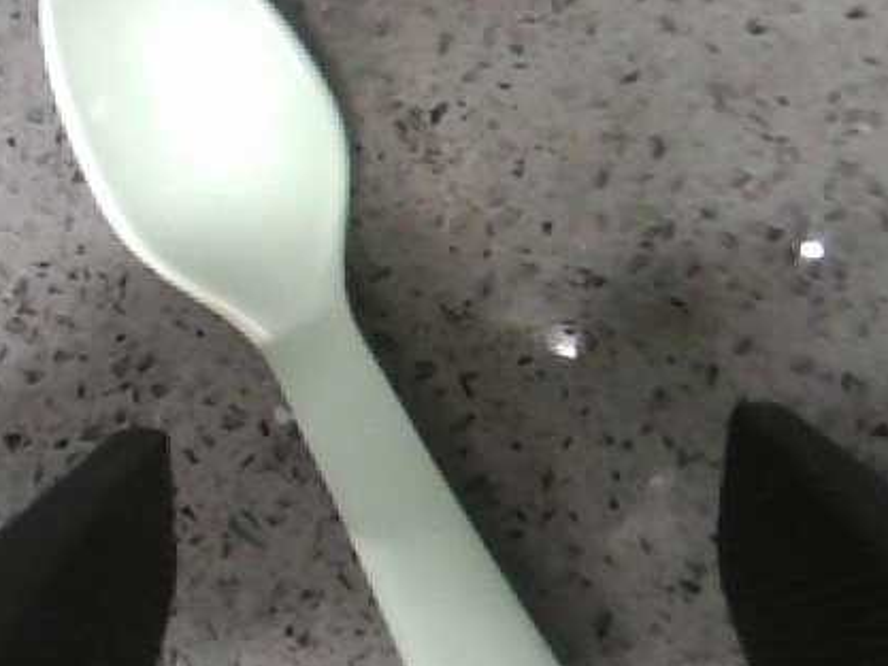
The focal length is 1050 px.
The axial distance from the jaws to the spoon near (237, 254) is 26 mm.
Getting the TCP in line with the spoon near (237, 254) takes 27 mm left and 18 mm up.
